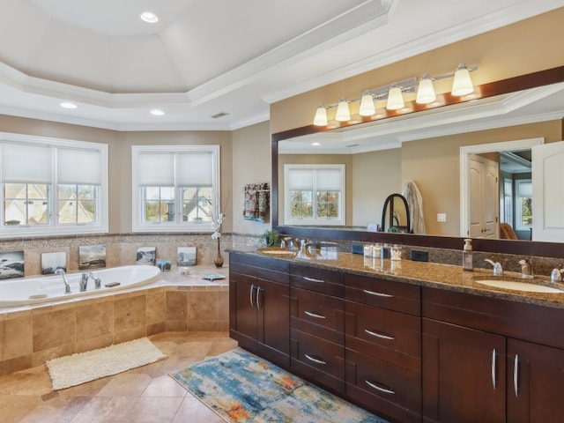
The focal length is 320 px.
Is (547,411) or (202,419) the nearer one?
(547,411)

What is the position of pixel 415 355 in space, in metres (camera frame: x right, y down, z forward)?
(0.76, 0.82, 1.83)

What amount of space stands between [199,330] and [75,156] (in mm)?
2805

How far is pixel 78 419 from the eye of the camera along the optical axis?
6.91ft

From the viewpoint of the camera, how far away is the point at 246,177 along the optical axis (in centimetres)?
432

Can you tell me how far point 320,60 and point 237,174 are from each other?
220 centimetres

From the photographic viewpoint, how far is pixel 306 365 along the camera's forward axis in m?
2.44

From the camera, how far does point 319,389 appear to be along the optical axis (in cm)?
242

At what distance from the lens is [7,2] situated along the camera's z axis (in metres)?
2.50

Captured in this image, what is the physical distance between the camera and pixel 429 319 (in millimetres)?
1771

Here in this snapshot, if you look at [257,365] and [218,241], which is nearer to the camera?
[257,365]

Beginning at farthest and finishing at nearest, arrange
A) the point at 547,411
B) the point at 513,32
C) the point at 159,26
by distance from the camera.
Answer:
the point at 159,26 → the point at 513,32 → the point at 547,411

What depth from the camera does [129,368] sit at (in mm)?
2740

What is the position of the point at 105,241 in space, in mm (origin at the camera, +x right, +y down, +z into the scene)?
(-2410, 415, 4391)

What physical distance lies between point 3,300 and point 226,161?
283 cm

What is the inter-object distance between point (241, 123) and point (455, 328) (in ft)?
11.6

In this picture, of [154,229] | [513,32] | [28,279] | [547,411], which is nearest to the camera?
[547,411]

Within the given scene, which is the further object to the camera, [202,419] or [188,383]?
[188,383]

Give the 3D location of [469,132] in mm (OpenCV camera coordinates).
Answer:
(1277, -538, 2195)

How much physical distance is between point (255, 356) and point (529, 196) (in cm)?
246

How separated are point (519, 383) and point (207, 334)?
2.79 meters

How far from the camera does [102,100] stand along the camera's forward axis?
145 inches

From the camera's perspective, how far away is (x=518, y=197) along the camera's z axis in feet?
6.54
